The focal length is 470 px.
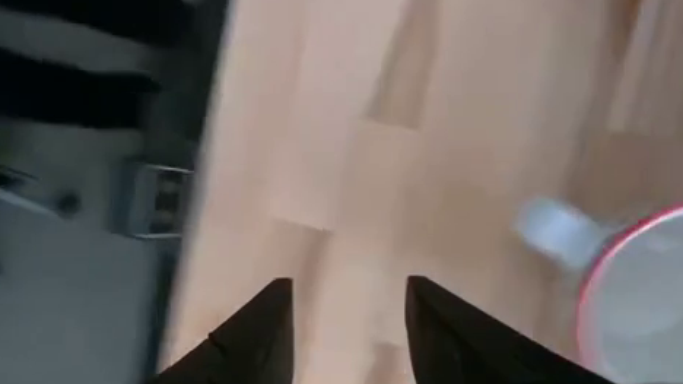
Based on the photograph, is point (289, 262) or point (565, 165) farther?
point (289, 262)

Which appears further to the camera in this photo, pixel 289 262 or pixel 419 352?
pixel 289 262

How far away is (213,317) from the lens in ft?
1.000

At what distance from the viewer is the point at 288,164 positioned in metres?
0.294

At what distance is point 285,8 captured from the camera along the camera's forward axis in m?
0.296

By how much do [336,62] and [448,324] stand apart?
23.2cm

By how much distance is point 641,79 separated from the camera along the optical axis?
253 millimetres

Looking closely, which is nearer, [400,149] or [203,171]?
[400,149]

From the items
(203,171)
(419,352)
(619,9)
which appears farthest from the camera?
(203,171)

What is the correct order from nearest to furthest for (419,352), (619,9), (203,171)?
1. (419,352)
2. (619,9)
3. (203,171)

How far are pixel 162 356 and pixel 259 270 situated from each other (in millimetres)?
96

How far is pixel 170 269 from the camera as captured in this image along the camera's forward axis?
311mm

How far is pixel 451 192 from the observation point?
27.3 centimetres

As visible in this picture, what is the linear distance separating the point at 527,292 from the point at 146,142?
0.230 m

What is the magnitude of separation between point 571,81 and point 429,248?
115mm

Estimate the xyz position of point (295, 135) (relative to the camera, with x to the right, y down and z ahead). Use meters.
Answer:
(-0.029, -0.035, 0.293)

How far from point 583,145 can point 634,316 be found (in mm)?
92

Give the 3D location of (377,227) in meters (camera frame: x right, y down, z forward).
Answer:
(0.021, 0.021, 0.282)

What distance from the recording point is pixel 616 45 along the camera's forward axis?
0.255 m

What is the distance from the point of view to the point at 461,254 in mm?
271

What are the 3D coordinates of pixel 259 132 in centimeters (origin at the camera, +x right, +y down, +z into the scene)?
(-5.2, -3.8, 29.9)

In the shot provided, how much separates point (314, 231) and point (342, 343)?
0.071 metres

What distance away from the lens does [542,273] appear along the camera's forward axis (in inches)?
10.30
